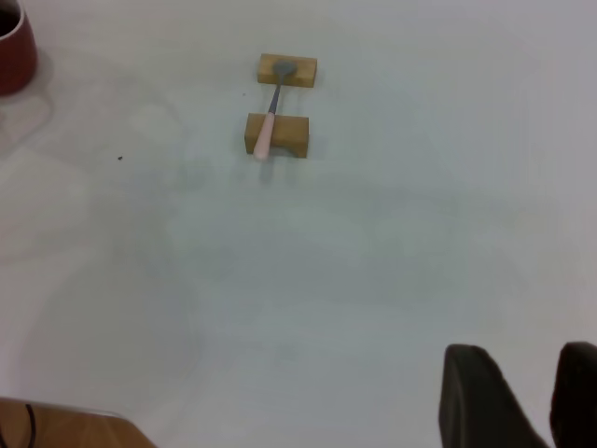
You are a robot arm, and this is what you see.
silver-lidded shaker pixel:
Not in this picture
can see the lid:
No
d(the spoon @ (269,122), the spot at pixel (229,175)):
6cm
